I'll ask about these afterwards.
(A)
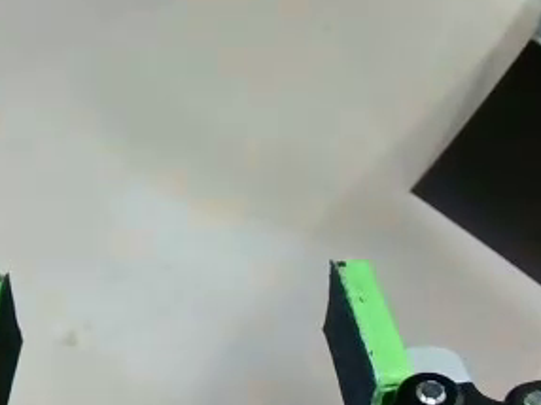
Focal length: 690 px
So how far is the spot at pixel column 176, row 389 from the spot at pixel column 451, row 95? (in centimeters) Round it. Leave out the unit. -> 21
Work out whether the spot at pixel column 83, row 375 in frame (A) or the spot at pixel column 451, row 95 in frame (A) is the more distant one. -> spot at pixel column 451, row 95 in frame (A)
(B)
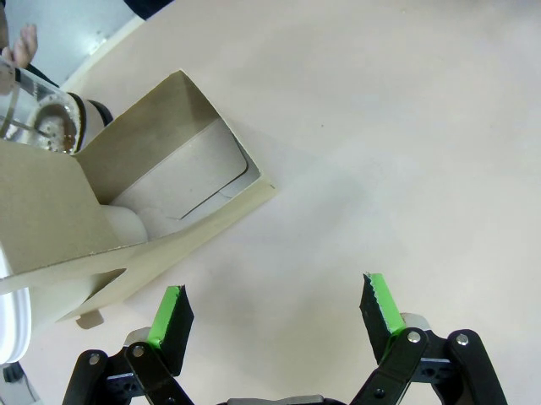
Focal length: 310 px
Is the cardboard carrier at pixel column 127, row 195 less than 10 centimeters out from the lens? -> no
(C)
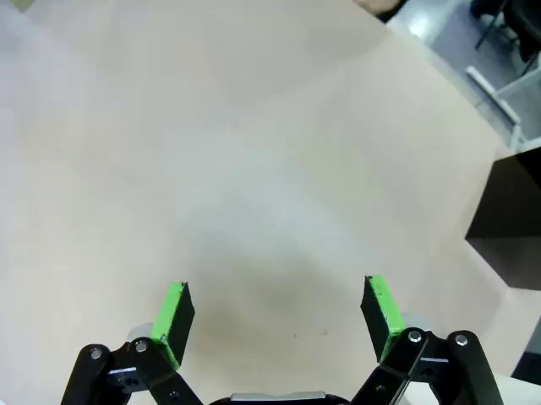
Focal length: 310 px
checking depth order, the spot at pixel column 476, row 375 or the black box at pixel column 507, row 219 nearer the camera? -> spot at pixel column 476, row 375
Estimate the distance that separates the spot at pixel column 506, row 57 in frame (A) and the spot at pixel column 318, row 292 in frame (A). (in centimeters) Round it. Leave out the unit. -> 18
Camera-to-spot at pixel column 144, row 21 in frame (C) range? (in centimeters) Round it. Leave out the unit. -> 25
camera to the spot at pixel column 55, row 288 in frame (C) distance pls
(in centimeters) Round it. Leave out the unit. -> 22
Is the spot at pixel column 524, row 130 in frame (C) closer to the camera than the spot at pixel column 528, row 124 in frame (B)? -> no
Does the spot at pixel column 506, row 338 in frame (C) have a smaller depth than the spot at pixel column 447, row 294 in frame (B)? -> no
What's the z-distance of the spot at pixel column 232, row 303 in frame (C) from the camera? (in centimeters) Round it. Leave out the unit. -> 24
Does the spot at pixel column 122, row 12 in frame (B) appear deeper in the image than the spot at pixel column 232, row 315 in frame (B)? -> yes
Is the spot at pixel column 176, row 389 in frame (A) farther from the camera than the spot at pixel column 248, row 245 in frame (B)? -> yes
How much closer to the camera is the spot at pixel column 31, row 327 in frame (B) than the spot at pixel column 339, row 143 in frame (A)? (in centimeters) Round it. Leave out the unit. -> 25
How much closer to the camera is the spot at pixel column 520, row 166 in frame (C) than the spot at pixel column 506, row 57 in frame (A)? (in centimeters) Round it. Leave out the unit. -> 13
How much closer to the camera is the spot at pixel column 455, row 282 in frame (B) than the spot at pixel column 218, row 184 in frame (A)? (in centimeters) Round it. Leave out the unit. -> 12
